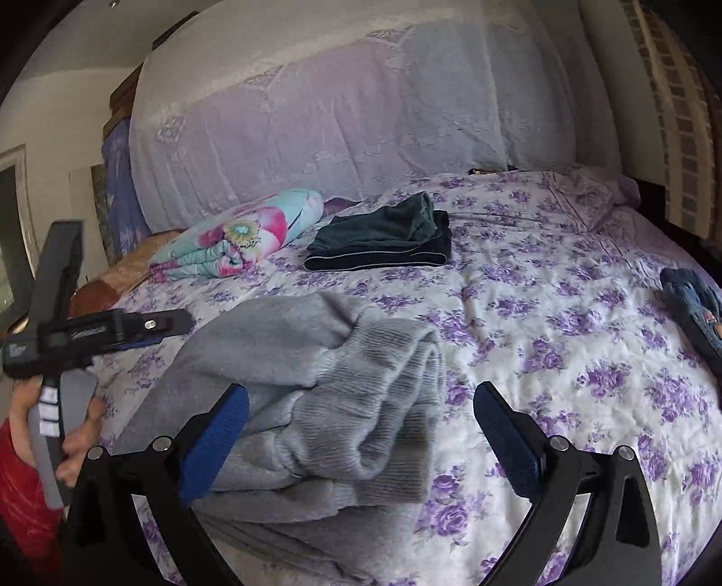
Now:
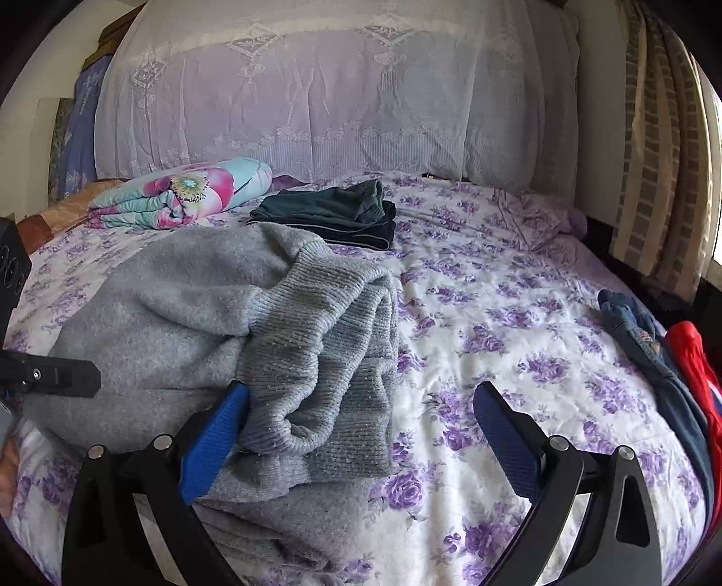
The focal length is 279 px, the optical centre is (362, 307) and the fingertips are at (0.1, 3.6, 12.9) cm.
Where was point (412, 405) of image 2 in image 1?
[468, 438]
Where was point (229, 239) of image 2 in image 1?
[293, 306]
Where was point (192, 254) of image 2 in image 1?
[258, 322]
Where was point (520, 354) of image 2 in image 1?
[579, 367]
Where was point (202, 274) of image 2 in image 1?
[270, 339]
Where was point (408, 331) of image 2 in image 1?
[468, 358]
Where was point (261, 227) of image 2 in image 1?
[321, 294]
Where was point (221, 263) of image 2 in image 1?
[287, 328]
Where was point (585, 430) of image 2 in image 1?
[640, 446]
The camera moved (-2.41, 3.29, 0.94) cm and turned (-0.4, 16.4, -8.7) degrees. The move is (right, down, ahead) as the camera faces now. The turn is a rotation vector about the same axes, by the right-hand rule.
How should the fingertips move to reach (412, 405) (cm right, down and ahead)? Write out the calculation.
In image 1: (468, 438)
Lens distortion: too large to triangulate
Depth by eye ≈ 17.3 cm
Right of the camera ≈ 3.3 cm
Down from the camera ≈ 6.5 cm
From the fingertips = (right, down, depth) - fingertips = (3.3, 6.5, 17.3) - (0.1, 3.6, 12.9) = (3.2, 2.9, 4.4) cm
Between the fingers? no
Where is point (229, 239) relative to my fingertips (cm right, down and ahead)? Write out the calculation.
In image 1: (293, 306)
Lens distortion: too large to triangulate
Depth by eye ≈ 14.6 cm
Right of the camera ≈ -7.8 cm
Down from the camera ≈ -3.9 cm
From the fingertips = (right, down, depth) - fingertips = (-7.8, -3.9, 14.6) - (0.1, 3.6, 12.9) = (-7.9, -7.5, 1.7) cm
Between the fingers? no
